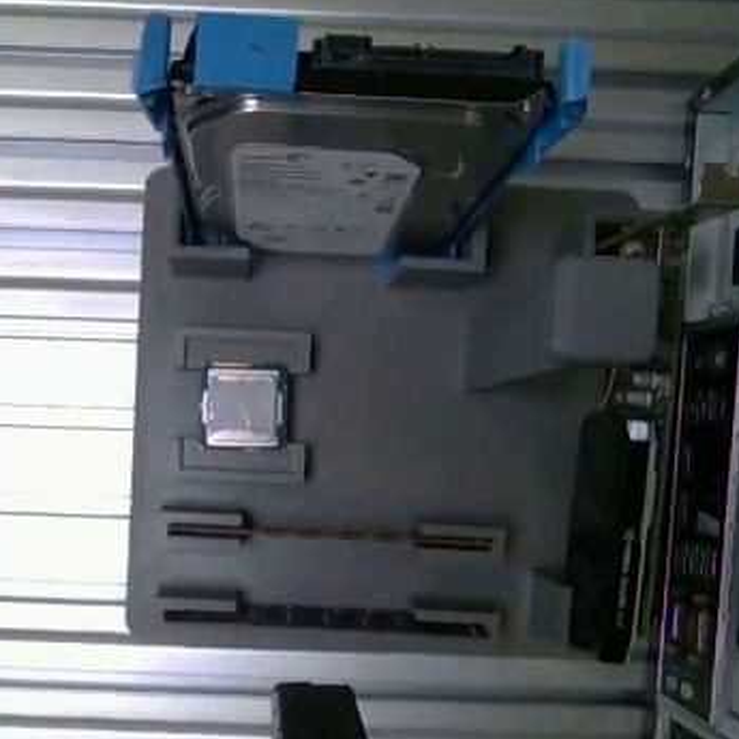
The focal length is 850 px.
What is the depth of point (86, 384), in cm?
37.5
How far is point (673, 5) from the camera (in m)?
0.37
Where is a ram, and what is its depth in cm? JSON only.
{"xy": [326, 613], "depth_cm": 37.0}
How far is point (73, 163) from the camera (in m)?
0.37
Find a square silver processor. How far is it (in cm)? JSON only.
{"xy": [243, 408], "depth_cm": 35.6}
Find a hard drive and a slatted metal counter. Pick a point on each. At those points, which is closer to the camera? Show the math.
Hard drive: at (348, 181), depth ≈ 27.1 cm
Slatted metal counter: at (18, 277), depth ≈ 37.4 cm
Comparison: 27.1 < 37.4
Closer: hard drive
